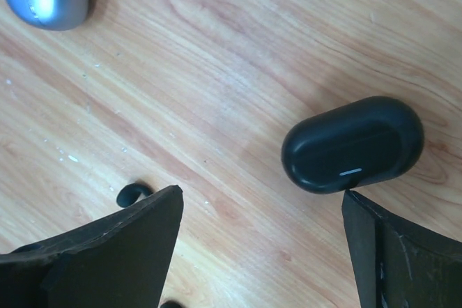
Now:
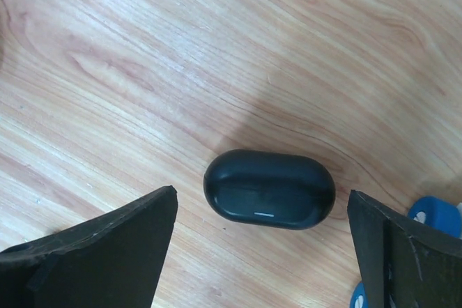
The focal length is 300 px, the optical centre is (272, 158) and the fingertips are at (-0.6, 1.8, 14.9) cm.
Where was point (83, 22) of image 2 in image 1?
out of view
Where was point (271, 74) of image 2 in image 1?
[375, 10]
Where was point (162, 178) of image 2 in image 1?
[243, 129]
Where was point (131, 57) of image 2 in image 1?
out of view
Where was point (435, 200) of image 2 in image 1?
out of view
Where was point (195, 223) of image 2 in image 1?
[272, 180]
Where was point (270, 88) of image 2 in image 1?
[372, 26]
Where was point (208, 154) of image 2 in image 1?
[294, 103]
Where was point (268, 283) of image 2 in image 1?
[343, 252]
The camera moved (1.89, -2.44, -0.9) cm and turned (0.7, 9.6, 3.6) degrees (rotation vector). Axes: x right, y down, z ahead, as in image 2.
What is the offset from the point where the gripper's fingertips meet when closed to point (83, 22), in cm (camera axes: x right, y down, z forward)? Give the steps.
In image 1: out of view, so can't triangulate
Estimated depth: about 14.7 cm
Right of the camera = (x - centre x) * depth / focal length = (83 - 272) * 14.7 / 300 = -9.3 cm
Down from the camera = (y - centre y) * depth / focal length = (22 - 158) * 14.7 / 300 = -6.7 cm
Offset = (right, down, depth) - fingertips = (-9.3, -6.7, 14.7) - (-0.6, 1.8, 14.9) = (-8.7, -8.5, -0.2) cm
Between the fingers? no
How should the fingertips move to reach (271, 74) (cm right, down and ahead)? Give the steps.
In image 1: (375, 10)
Lens distortion: small
Corrected for the turn = (375, 10) rotated by (-0.7, -9.6, -3.6) degrees = (312, 16)
Parallax in y = 16 - 74 = -58 px
Pixels from centre = 16 - 158 = -142 px
Depth = (focal length * move down - pixels from centre * move ahead) / parallax = (300 * (-2.44) - (-142) * (-0.9)) / (-58) = (-732 - 127.8) / (-58) = -859.8 / (-58) = 14.8 cm
Right of the camera = (x - centre x) * depth / focal length = (271 - 272) * 14.8 / 300 = 0.0 cm
Down from the camera = (y - centre y) * depth / focal length = (74 - 158) * 14.8 / 300 = -4.1 cm
Offset = (right, down, depth) - fingertips = (0.0, -4.1, 14.8) - (-0.6, 1.8, 14.9) = (0.6, -5.9, -0.1) cm
Between the fingers? no
